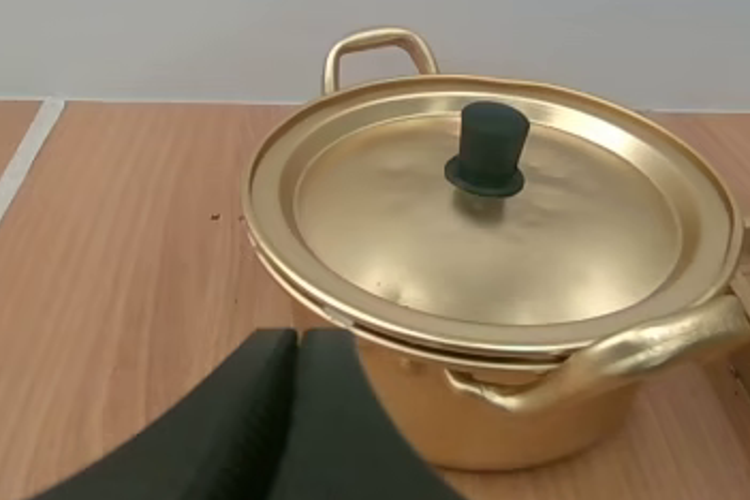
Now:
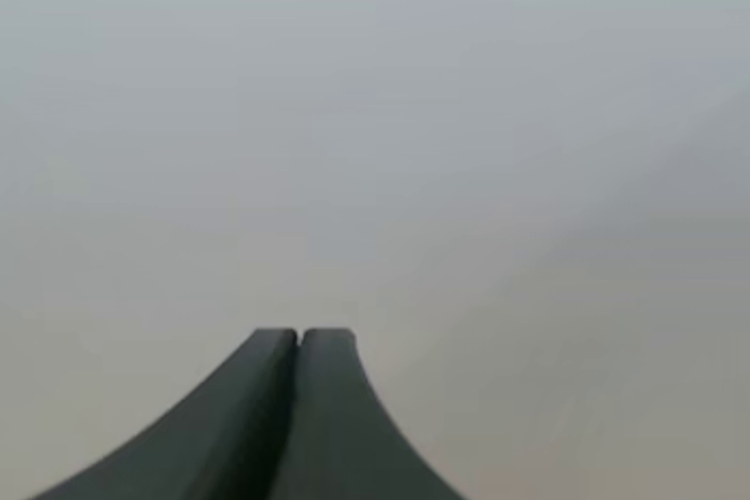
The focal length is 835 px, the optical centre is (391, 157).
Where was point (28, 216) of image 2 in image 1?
out of view
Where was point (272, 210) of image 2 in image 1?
out of view
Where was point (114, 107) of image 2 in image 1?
out of view
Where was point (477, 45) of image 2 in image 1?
out of view
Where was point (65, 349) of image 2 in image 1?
out of view
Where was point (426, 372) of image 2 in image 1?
out of view
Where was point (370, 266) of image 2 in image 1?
out of view
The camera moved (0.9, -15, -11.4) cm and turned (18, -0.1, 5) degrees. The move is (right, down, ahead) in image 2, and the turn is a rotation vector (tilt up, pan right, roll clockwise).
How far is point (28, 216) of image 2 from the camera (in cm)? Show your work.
Same point in image 1: out of view, so can't triangulate
Depth by eye ≈ 51.8 cm
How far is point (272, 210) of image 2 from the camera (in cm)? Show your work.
Same point in image 1: out of view, so can't triangulate
Depth by eye ≈ 53.2 cm
